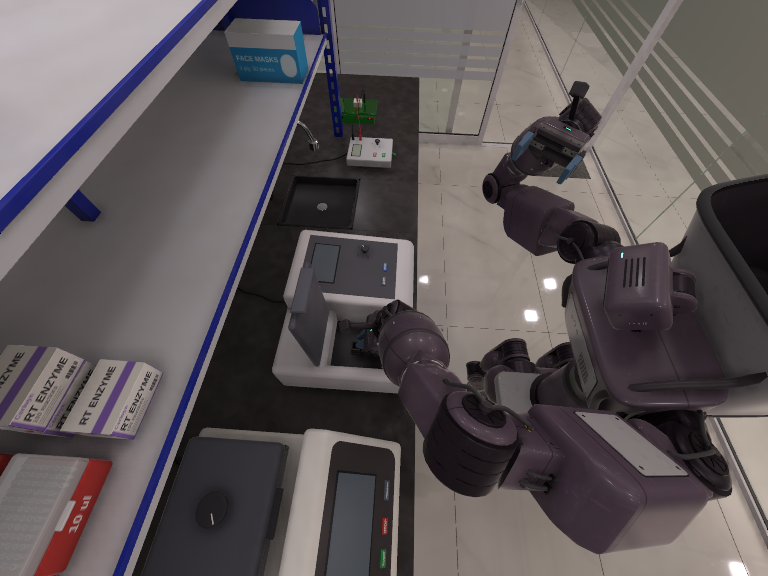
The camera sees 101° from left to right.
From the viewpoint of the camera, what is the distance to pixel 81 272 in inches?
24.42

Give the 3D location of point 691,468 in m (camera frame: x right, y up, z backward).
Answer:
(0.439, -0.258, -0.456)

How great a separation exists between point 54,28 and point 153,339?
461 mm

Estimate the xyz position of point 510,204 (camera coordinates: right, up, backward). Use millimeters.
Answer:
(377, 249, -949)

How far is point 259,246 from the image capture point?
1.197m

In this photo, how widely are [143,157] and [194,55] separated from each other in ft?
1.847

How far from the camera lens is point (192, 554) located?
558mm

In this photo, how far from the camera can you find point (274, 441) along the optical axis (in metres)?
0.713

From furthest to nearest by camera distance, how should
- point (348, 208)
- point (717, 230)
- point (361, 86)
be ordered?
point (361, 86) → point (348, 208) → point (717, 230)

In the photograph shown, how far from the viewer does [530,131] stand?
670 millimetres

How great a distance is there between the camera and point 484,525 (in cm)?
140.2

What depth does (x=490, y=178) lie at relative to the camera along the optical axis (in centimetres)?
102.5

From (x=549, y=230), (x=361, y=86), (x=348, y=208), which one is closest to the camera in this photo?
(x=549, y=230)

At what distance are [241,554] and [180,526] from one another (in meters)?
0.126

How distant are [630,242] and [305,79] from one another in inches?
94.30

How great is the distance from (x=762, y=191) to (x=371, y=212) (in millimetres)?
1037

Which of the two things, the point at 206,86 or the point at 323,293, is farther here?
the point at 206,86

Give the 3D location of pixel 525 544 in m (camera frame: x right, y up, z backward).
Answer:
(0.608, -1.101, -1.369)

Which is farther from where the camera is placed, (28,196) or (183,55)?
(183,55)

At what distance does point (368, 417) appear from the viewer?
2.892ft

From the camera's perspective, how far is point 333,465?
0.614 meters

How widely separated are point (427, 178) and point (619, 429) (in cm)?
243.7

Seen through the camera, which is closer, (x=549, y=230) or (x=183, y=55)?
(x=183, y=55)
